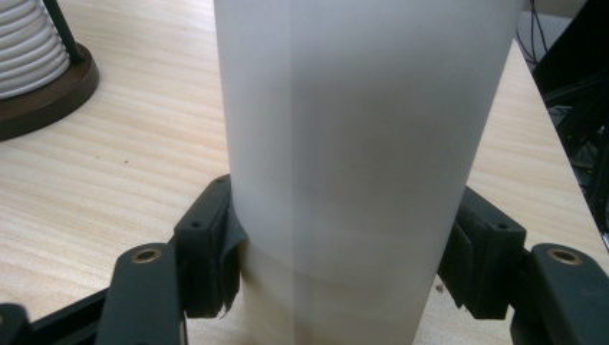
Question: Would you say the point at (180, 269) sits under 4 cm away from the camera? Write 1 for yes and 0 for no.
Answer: 0

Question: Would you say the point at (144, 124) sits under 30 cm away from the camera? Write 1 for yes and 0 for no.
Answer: 1

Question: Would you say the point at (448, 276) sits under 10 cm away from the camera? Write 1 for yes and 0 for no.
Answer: 1

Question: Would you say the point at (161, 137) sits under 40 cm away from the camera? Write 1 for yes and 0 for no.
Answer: 1

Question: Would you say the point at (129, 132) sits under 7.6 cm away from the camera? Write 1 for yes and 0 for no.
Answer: 0

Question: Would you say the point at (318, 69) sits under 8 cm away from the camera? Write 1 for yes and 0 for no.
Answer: 1

